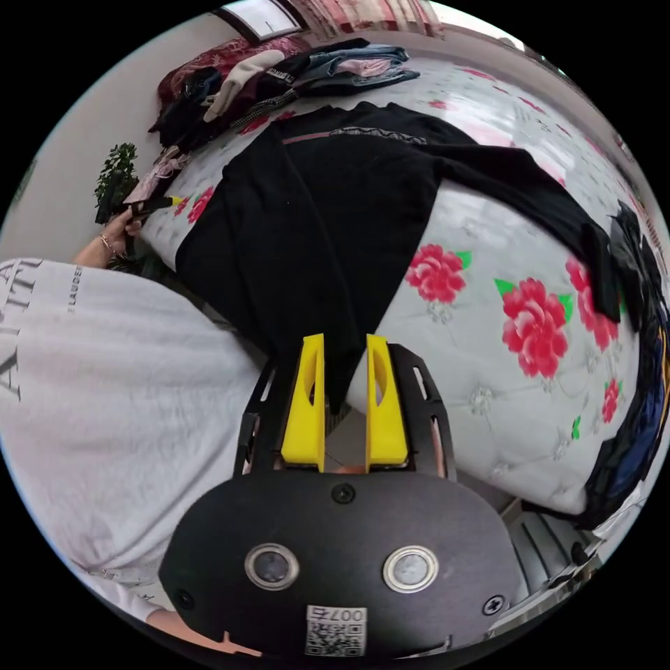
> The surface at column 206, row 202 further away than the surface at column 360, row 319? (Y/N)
Y
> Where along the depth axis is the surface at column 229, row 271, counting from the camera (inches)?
10.7 inches
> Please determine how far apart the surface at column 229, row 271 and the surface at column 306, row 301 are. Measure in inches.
6.0 inches
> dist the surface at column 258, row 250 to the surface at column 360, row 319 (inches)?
7.2 inches
